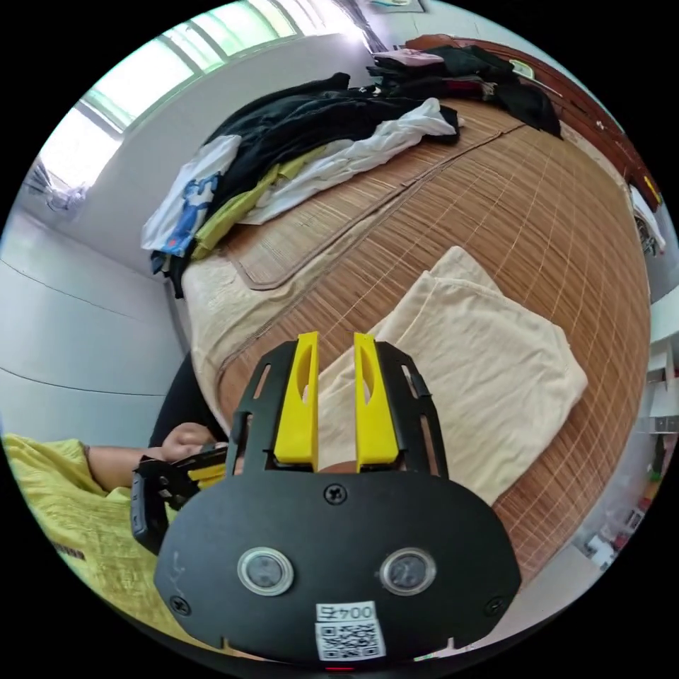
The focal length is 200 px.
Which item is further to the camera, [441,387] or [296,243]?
[296,243]

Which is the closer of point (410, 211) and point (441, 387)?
point (441, 387)

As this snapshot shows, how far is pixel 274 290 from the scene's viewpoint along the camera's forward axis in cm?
33.4

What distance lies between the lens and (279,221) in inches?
15.40

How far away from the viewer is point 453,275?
0.244 meters

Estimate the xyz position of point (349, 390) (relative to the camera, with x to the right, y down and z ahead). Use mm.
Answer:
(10, 59, 248)

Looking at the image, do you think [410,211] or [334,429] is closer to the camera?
[334,429]

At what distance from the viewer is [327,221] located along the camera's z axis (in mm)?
352

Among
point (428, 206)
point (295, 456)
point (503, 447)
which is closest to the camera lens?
point (295, 456)

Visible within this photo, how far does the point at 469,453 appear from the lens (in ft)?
0.664

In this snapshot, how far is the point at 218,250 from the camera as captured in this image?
0.414 meters

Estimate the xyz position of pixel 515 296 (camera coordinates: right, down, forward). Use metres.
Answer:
(0.278, -0.075, 0.238)

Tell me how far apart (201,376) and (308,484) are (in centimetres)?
36.9

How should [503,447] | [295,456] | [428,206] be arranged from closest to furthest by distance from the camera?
[295,456]
[503,447]
[428,206]

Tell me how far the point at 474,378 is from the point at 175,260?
0.756 metres

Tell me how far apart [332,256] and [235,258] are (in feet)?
0.770

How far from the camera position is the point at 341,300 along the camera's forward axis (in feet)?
1.005

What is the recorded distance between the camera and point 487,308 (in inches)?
9.06

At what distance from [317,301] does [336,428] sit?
0.640 ft

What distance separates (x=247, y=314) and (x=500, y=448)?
0.443 m

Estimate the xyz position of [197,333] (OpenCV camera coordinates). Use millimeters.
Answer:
(-285, -21, 333)

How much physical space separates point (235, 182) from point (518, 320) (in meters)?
0.679

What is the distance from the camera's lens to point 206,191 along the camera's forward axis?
0.375 m
